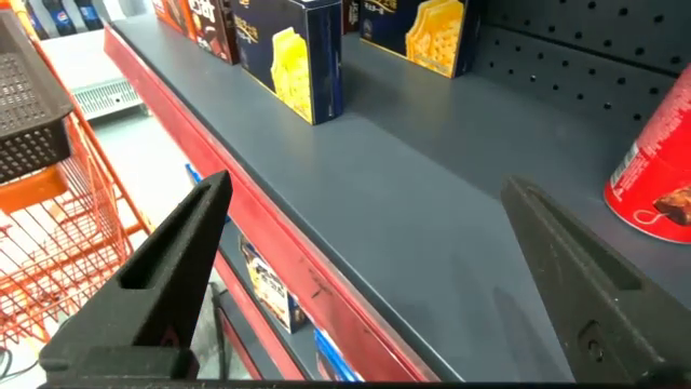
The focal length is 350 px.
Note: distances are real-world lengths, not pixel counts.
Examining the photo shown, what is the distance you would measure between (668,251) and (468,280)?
5.87 inches

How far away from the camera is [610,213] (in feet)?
0.91

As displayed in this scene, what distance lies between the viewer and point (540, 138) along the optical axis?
1.130 feet

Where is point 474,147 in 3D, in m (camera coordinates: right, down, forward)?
(0.120, -0.043, 0.336)

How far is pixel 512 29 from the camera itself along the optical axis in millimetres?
391

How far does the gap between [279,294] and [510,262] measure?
0.37 m

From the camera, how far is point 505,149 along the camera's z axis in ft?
1.09

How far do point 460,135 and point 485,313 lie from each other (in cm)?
18.4

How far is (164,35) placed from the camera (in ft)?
1.77

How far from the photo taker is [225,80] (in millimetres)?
435

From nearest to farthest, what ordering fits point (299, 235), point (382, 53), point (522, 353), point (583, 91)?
1. point (522, 353)
2. point (299, 235)
3. point (583, 91)
4. point (382, 53)

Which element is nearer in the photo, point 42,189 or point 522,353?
point 522,353

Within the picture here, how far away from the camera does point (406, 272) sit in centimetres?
24.4

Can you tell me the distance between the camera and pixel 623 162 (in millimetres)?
267

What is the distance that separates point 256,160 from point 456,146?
0.616 feet

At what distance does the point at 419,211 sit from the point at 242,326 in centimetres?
74.3

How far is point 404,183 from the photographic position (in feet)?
1.00

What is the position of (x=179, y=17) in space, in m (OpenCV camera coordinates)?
(-0.249, -0.260, 0.523)

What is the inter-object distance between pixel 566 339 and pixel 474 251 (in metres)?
0.17

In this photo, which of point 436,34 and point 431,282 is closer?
point 431,282

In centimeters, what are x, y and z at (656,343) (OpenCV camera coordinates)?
(5.7, 2.8, 6.6)

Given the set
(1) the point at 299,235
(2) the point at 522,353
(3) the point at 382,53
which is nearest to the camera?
(2) the point at 522,353
